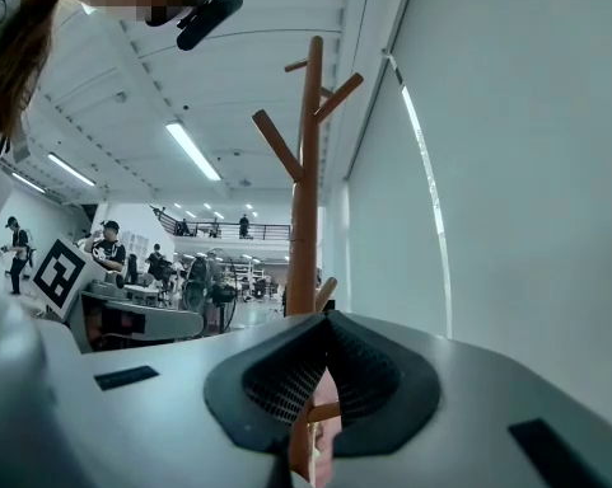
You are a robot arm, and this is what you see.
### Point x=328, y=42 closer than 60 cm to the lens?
no

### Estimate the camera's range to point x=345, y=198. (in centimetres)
258.1

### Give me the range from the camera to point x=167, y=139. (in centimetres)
215.6

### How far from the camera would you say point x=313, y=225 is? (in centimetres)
22.5

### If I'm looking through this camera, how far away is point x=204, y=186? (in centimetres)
354.1

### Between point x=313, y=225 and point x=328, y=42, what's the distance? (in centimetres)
178.3

